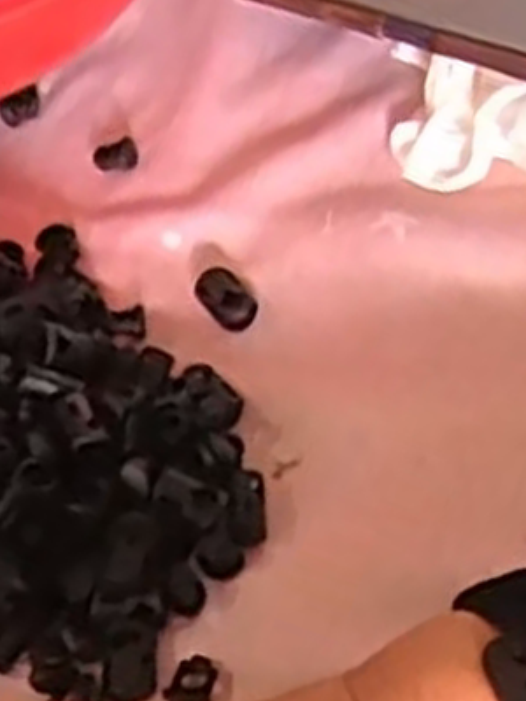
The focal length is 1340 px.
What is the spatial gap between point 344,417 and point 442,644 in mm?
110

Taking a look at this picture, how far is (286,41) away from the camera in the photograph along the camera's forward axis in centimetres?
48.6

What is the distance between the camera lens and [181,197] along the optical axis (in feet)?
1.473

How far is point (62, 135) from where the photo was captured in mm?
474

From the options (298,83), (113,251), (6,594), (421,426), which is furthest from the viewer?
(298,83)

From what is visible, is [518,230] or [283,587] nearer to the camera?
[283,587]

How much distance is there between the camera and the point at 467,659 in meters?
0.283

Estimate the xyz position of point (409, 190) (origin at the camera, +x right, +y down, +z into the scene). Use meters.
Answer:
(0.048, -0.053, 0.439)

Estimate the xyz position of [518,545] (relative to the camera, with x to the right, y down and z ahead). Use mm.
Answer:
(70, 54, 364)

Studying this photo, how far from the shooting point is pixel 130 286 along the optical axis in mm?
426

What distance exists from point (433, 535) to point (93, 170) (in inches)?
7.02

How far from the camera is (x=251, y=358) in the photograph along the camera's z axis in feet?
1.334

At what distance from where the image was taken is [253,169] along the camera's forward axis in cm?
45.7

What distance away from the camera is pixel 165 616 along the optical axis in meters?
0.356

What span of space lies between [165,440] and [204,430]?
12 millimetres

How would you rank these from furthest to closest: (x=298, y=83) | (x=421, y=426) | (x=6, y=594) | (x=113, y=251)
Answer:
(x=298, y=83) > (x=113, y=251) > (x=421, y=426) > (x=6, y=594)

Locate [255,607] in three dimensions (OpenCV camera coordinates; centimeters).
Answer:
(-0.2, 6.9, 36.0)

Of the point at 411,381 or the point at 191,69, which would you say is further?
the point at 191,69

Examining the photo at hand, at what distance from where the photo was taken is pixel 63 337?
1.265 ft

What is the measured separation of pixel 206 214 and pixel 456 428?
117 mm

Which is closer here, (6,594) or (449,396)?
(6,594)

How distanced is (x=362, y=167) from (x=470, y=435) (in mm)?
115

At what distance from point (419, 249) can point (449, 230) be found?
1.2 cm
